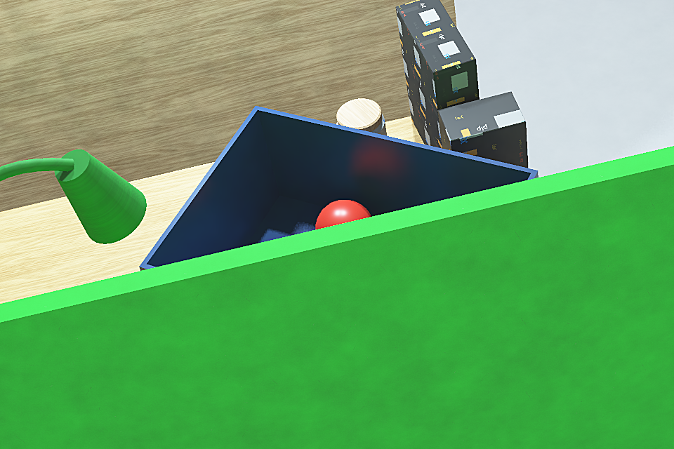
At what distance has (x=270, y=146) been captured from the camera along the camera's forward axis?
174.2 centimetres

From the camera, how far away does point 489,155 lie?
5.390 ft

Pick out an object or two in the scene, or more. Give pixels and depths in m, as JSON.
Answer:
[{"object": "box", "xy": [434, 65], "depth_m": 1.637}]

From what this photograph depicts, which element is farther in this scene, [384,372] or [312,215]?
[312,215]

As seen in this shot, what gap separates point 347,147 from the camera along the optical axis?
166.8 cm

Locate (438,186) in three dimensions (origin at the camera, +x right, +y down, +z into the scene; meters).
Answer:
(0.132, -0.050, 1.641)

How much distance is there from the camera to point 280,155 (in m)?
1.746

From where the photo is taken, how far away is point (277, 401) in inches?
45.44

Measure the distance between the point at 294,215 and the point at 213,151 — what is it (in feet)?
1.880

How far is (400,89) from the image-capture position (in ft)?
7.529

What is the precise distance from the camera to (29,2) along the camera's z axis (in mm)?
2025

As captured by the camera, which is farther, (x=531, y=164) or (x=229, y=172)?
(x=531, y=164)

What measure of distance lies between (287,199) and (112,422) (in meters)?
0.721

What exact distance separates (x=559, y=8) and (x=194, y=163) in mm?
1277

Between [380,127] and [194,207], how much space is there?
30.0cm

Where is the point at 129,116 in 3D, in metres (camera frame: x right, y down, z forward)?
(-0.366, -0.190, 2.228)

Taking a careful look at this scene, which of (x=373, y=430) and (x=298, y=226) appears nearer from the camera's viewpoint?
(x=373, y=430)

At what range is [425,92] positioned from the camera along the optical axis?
172.0 centimetres
